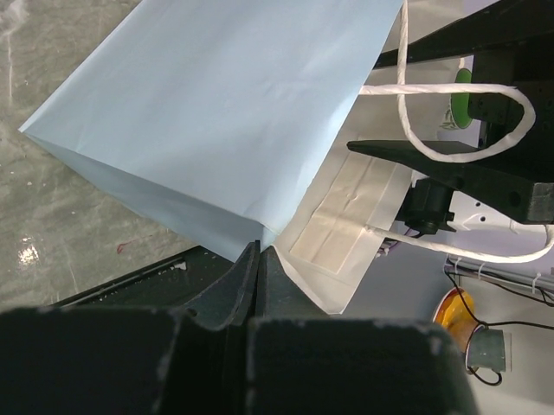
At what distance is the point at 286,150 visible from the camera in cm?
14.2

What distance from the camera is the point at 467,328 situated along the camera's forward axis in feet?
2.540

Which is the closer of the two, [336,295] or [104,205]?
[336,295]

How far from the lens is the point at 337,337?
3.2 centimetres

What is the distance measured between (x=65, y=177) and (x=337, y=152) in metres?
0.259

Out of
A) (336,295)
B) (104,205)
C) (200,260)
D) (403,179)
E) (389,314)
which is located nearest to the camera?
(336,295)

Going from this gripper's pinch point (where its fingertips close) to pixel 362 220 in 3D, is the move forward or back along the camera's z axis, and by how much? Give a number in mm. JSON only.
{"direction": "forward", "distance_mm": 88}

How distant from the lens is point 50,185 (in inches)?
12.51

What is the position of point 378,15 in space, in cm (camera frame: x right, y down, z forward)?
(4.9, -9.3, 16.1)

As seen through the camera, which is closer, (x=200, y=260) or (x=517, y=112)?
(x=517, y=112)

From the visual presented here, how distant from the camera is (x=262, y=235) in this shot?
0.138 meters

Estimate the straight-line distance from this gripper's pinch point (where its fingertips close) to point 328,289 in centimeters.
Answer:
8.7

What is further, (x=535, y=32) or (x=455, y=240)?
(x=455, y=240)

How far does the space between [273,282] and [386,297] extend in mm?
657

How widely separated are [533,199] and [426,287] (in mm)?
718

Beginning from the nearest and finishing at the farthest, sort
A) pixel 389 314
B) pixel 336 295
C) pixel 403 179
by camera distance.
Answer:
pixel 336 295, pixel 403 179, pixel 389 314

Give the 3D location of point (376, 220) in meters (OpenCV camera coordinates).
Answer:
(0.070, 0.008, 0.235)

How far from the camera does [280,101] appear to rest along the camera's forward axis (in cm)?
15.5

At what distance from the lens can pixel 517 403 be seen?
73.7 cm

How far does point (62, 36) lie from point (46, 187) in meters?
0.140

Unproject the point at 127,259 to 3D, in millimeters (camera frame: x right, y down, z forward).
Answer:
(-163, 55, 371)

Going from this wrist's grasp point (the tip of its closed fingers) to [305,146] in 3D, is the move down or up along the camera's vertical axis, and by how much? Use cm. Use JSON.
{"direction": "up", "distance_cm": 4.4}

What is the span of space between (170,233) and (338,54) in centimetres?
30.1

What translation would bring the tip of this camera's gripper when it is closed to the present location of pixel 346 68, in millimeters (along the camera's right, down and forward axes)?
(38, -82, 4)

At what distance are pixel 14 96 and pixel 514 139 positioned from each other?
37.5cm

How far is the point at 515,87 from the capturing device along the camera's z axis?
0.548 ft

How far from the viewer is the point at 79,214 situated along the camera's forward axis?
13.22 inches
